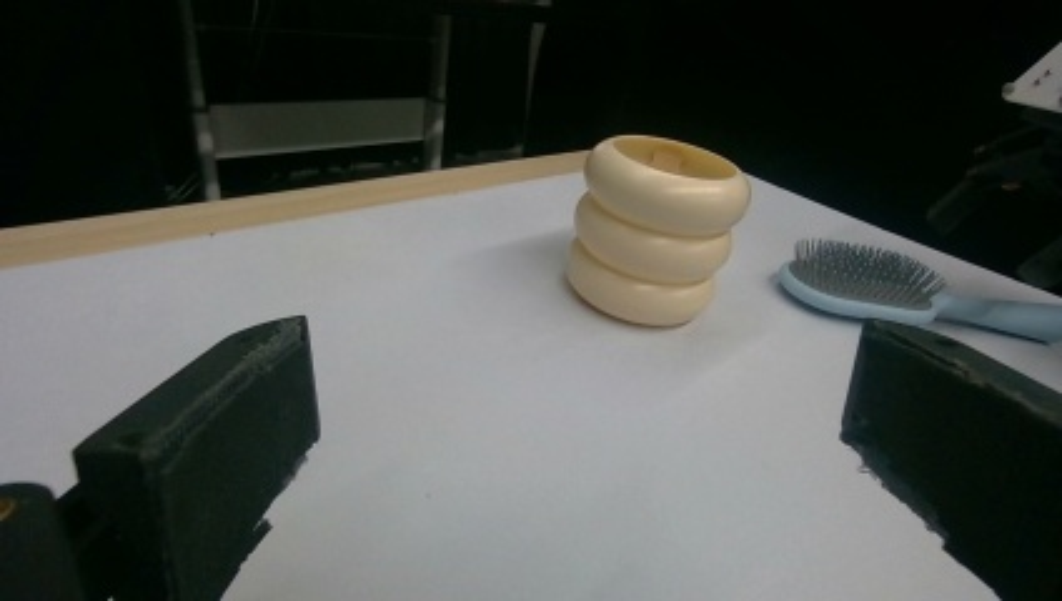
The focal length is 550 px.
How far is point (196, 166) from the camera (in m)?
1.469
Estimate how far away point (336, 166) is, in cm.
209.9
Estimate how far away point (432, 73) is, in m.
1.787
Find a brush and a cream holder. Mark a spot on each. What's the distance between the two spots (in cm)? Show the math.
Brush: at (857, 281), depth ≈ 42.7 cm
Cream holder: at (662, 206), depth ≈ 30.5 cm
Difference across the image ≈ 18.8 cm
Depth difference = 42.7 − 30.5 = 12.2 cm
Straight-line distance = √(difference across the image² + depth difference²) = √(18.8² + 12.2²) = 22.4 cm
